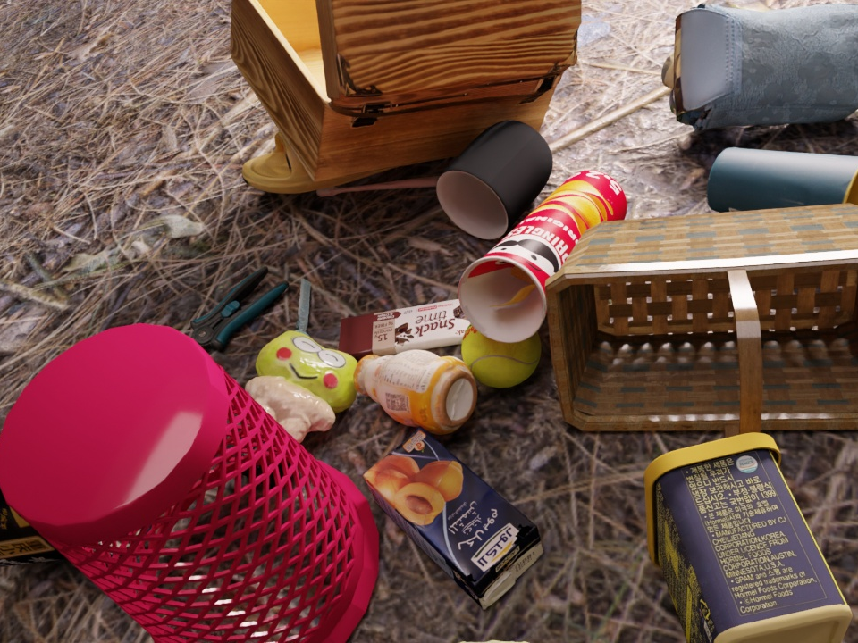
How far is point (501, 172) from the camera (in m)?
0.786
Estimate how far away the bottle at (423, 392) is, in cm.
67.3
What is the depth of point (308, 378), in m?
0.671
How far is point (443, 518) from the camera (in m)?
0.576
